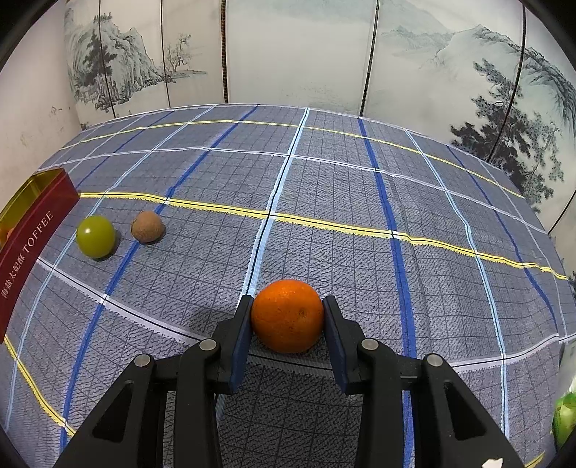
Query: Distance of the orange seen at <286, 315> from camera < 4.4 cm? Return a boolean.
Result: false
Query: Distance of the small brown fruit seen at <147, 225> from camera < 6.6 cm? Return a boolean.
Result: false
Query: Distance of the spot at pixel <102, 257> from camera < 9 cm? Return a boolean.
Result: false
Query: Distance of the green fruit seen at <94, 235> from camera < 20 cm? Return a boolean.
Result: true
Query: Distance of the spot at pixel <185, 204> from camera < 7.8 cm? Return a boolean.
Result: false
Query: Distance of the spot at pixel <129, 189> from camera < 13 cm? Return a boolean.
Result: false
